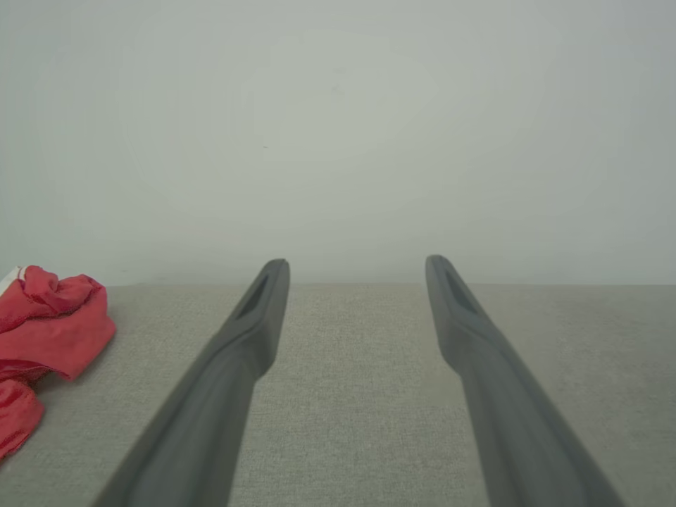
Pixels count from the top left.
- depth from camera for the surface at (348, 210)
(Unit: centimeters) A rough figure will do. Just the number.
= 61
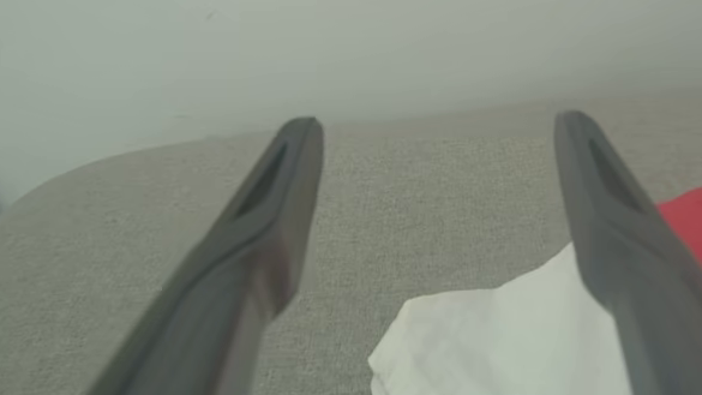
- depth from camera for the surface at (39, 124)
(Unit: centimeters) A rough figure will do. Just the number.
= 70
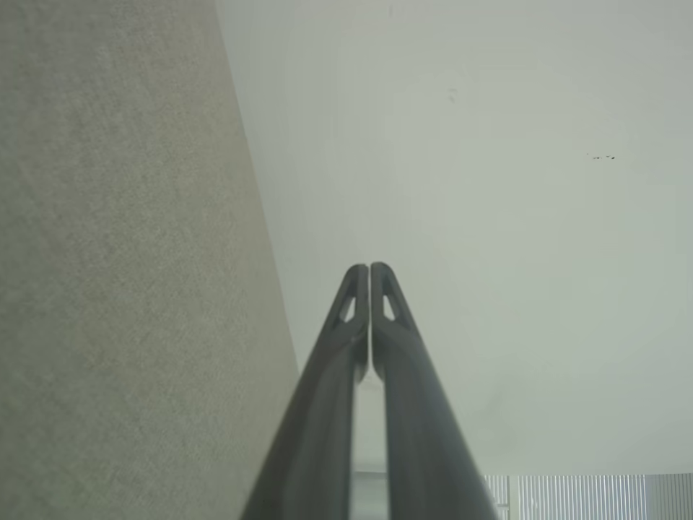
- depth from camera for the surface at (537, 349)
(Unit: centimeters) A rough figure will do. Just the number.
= 77
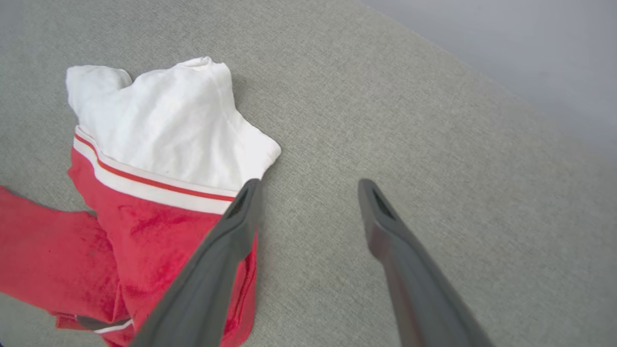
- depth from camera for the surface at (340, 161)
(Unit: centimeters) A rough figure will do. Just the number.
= 21
